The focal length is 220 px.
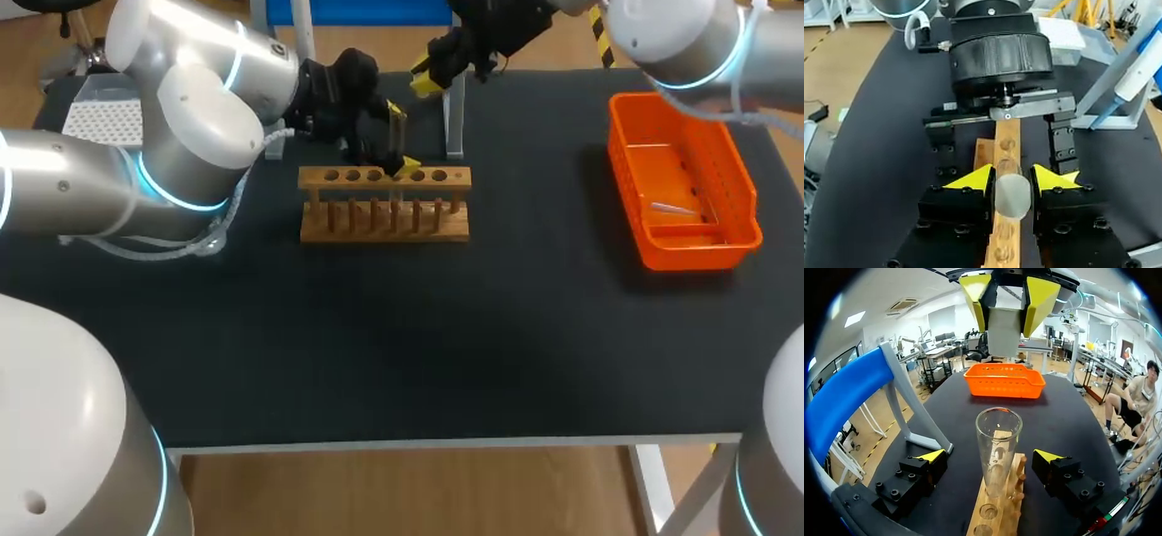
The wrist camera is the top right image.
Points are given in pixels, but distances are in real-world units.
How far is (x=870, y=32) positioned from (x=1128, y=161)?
2.323 meters

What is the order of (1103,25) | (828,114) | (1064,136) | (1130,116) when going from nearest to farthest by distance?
1. (1064,136)
2. (1130,116)
3. (828,114)
4. (1103,25)

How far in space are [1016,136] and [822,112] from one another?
1614 millimetres

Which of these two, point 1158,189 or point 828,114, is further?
point 828,114

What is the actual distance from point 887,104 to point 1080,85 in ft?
1.448

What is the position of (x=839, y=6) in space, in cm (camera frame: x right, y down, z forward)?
(-161.1, -121.8, 176.7)

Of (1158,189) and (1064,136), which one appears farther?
(1158,189)

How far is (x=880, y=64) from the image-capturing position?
1.733 ft

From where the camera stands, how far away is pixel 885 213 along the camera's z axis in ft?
1.108

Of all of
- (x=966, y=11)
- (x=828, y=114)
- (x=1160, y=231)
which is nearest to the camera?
(x=966, y=11)

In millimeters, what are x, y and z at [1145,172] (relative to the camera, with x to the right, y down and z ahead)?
(309, 95, 355)

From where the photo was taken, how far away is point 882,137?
416 mm

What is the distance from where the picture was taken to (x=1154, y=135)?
15.64 inches

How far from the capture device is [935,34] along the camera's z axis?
0.596 metres

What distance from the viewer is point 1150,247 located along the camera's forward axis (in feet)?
0.878

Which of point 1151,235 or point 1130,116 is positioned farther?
point 1130,116

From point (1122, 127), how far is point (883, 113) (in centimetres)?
50.3

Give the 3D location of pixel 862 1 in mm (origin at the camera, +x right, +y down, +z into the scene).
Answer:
(-1266, -1218, 1733)

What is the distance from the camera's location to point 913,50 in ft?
1.822

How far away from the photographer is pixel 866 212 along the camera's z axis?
0.336m

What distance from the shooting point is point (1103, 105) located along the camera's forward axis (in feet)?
1.477

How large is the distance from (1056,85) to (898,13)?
0.371 meters

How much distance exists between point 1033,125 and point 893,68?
0.367 metres
